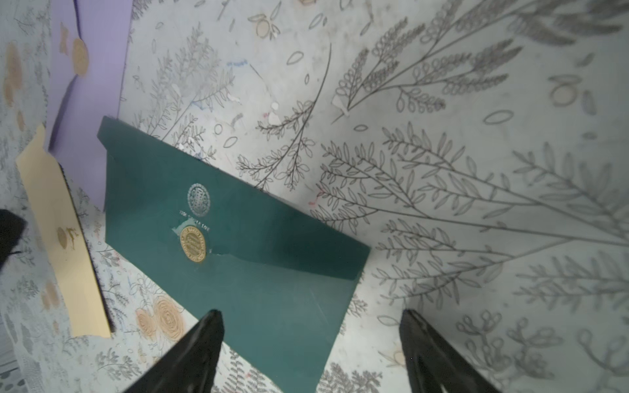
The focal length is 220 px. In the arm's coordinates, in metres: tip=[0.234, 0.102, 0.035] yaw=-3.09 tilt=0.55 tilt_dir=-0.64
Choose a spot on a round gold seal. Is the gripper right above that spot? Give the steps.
Round gold seal: at (193, 240)
Where the gripper would land: (330, 296)
Offset right in the image ≈ -0.100 m
Offset up in the image ≈ 0.014 m
Image right, in the arm's axes = (cos(yaw), sin(yaw)) = (cos(-3.09), sin(-3.09)) = (-0.999, -0.052)
Image up, in the arm's axes = (-sin(yaw), cos(yaw)) = (0.052, -0.999)
Move = offset right × image right + offset up × image up = -0.100 × (-0.999, -0.052) + 0.014 × (0.052, -0.999) = (0.101, -0.009) m
Goal = tip + move = (0.234, 0.102) + (0.101, -0.009) = (0.335, 0.093) m
Length of the move = √(0.101² + (-0.009)²) = 0.101 m
Lined up (within 0.02 m)? 0.101 ≥ 0.02, so no
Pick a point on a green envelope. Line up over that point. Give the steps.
Green envelope: at (278, 272)
Where the gripper would land: (330, 296)
Offset right in the image ≈ -0.032 m
Offset up in the image ≈ 0.007 m
Image right, in the arm's axes = (cos(yaw), sin(yaw)) = (cos(-3.09), sin(-3.09)) = (-0.999, -0.052)
Image up, in the arm's axes = (-sin(yaw), cos(yaw)) = (0.052, -0.999)
Move = offset right × image right + offset up × image up = -0.032 × (-0.999, -0.052) + 0.007 × (0.052, -0.999) = (0.032, -0.005) m
Goal = tip + move = (0.234, 0.102) + (0.032, -0.005) = (0.266, 0.097) m
Length of the move = √(0.032² + (-0.005)²) = 0.032 m
Lined up before the move (within 0.02 m)? 0.032 ≥ 0.02, so no
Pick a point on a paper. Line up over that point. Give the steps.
Paper: at (51, 195)
Where the gripper would land: (330, 296)
Offset right in the image ≈ -0.336 m
Offset up in the image ≈ 0.030 m
Image right, in the arm's axes = (cos(yaw), sin(yaw)) = (cos(-3.09), sin(-3.09)) = (-0.999, -0.052)
Image up, in the arm's axes = (-sin(yaw), cos(yaw)) = (0.052, -0.999)
Move = offset right × image right + offset up × image up = -0.336 × (-0.999, -0.052) + 0.030 × (0.052, -0.999) = (0.337, -0.012) m
Goal = tip + move = (0.234, 0.102) + (0.337, -0.012) = (0.571, 0.090) m
Length of the move = √(0.337² + (-0.012)²) = 0.337 m
Lined up before the move (within 0.02 m)? 0.337 ≥ 0.02, so no
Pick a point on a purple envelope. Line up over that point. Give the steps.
Purple envelope: at (84, 99)
Where the gripper would land: (330, 296)
Offset right in the image ≈ -0.223 m
Offset up in the image ≈ 0.115 m
Image right, in the arm's axes = (cos(yaw), sin(yaw)) = (cos(-3.09), sin(-3.09)) = (-0.999, -0.052)
Image up, in the arm's axes = (-sin(yaw), cos(yaw)) = (0.052, -0.999)
Move = offset right × image right + offset up × image up = -0.223 × (-0.999, -0.052) + 0.115 × (0.052, -0.999) = (0.229, -0.103) m
Goal = tip + move = (0.234, 0.102) + (0.229, -0.103) = (0.463, -0.001) m
Length of the move = √(0.229² + (-0.103)²) = 0.251 m
Lined up before the move (within 0.02 m)? 0.251 ≥ 0.02, so no
